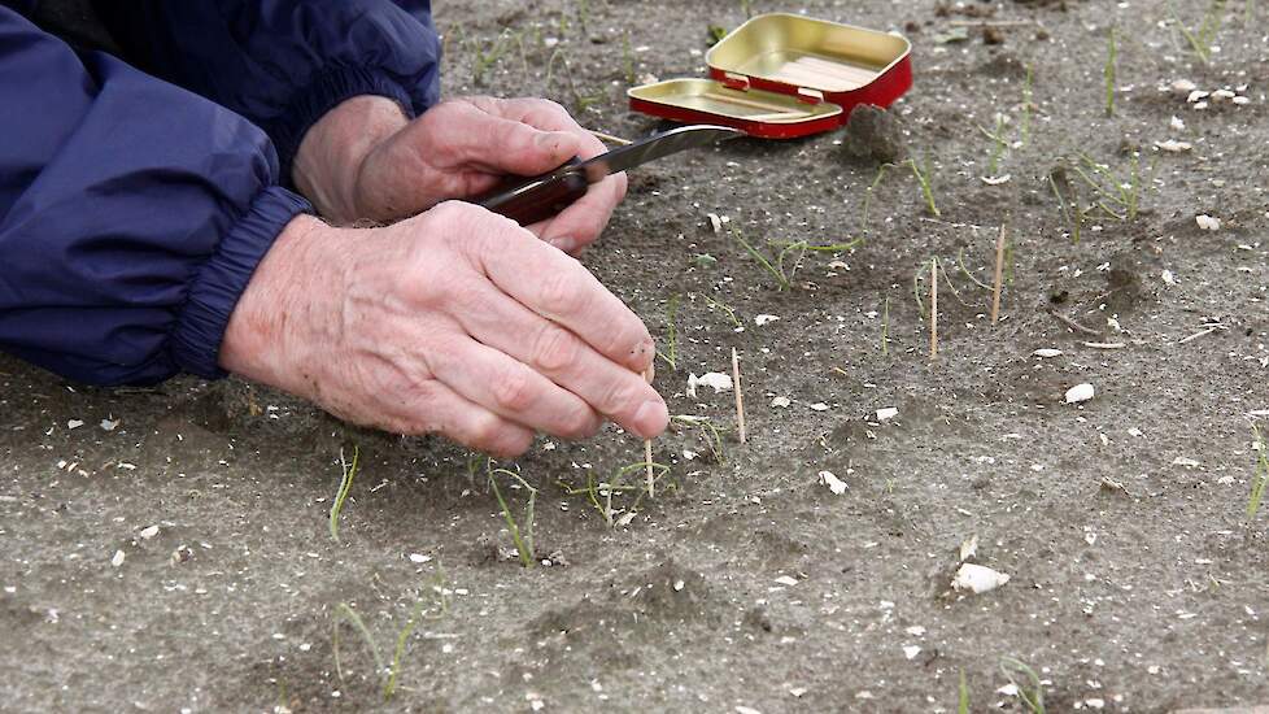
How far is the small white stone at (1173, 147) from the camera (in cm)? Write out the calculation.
Endpoints: (1153, 145), (1192, 147)
Physical size ≈ 7.0 cm
Size in pixels = √((1192 - 1153)² + (147 - 145)²) = 39 px
Focal length ≈ 1490 px
Depth = focal length · physical size / size in pixels = 1490 · 7.0 / 39 = 267.4 cm
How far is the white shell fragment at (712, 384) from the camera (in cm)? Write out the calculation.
Endpoints: (686, 387), (733, 382)
Physical size ≈ 6.7 cm
Size in pixels = √((733 - 686)² + (387 - 382)²) = 47 px
Depth = focal length · physical size / size in pixels = 1490 · 6.7 / 47 = 212.4 cm
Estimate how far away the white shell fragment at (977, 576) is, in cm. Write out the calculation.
Endpoints: (955, 572), (1008, 582)
Physical size ≈ 6.0 cm
Size in pixels = √((1008 - 955)² + (582 - 572)²) = 54 px
Depth = focal length · physical size / size in pixels = 1490 · 6.0 / 54 = 165.6 cm
